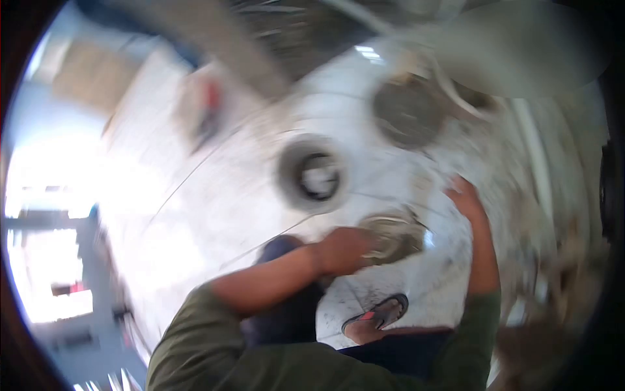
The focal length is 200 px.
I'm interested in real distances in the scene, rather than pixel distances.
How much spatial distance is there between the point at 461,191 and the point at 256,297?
493 millimetres

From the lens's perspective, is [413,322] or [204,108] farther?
[204,108]

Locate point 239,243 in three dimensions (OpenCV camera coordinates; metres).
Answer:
(-0.302, 0.227, 0.812)

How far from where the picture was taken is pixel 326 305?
27.13 inches

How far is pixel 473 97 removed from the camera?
1.306 ft

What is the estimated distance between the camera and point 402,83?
0.52 meters

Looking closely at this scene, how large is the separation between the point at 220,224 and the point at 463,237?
100.5cm

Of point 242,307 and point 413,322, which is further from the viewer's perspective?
point 413,322

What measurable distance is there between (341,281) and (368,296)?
12.1cm

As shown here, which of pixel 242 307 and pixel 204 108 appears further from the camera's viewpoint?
pixel 204 108

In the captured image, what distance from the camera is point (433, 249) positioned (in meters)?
0.60

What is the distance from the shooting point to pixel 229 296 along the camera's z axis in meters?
0.28

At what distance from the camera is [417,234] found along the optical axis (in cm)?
61.8

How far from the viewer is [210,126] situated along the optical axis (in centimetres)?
82.7

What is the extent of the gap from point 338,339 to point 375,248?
44.7cm

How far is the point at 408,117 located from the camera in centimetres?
57.2

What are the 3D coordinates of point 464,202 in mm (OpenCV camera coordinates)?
(359, 26, 361)

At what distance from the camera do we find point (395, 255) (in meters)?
0.63

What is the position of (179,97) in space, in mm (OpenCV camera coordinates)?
(-675, -486, 798)

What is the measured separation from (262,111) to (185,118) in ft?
1.42

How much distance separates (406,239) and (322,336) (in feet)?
1.73

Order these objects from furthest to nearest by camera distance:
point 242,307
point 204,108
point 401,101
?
point 204,108, point 401,101, point 242,307

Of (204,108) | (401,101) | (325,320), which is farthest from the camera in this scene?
(204,108)
